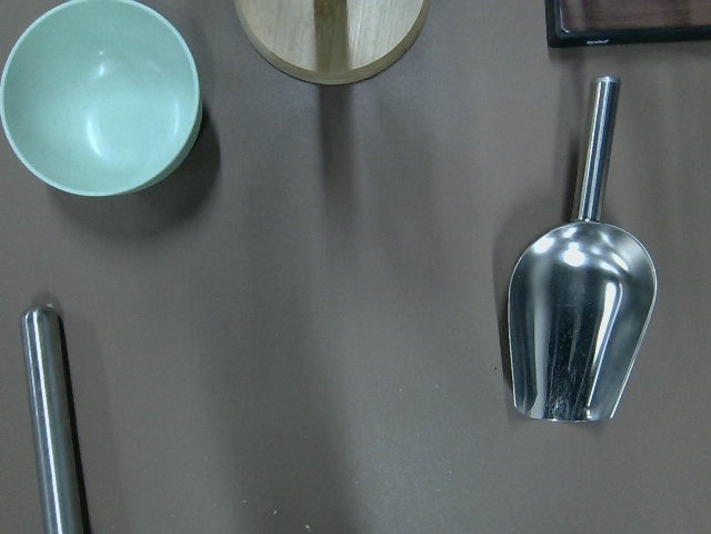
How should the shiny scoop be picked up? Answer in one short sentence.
Grip it by its straight handle and lift it gently off the table.
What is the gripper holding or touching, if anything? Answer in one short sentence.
No gripper can be seen in the photo, and nothing appears to be held.
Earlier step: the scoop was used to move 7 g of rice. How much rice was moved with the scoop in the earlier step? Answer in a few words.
7 g of rice
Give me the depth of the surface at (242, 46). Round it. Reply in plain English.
From the viewpoint of this photo, the surface at (242, 46) is 0.39m away.
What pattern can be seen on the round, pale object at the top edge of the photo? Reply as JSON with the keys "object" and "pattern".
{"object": "round pale base", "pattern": "wood grain"}
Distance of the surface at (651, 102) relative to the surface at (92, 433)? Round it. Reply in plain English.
distance from the surface at (92, 433) to the surface at (651, 102) is roughly 0.49m
